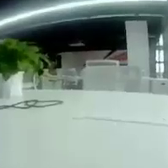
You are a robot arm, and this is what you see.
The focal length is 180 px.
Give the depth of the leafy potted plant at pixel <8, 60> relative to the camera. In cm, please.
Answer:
81.0 centimetres.
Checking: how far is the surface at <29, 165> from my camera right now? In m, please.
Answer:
0.207 metres.
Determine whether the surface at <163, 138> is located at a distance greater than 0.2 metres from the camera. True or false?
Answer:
True.
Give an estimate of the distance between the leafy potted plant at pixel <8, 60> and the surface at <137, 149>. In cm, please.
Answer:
73.8 centimetres.
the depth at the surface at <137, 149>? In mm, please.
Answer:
263 millimetres.
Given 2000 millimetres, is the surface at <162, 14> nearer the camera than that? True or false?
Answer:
False.
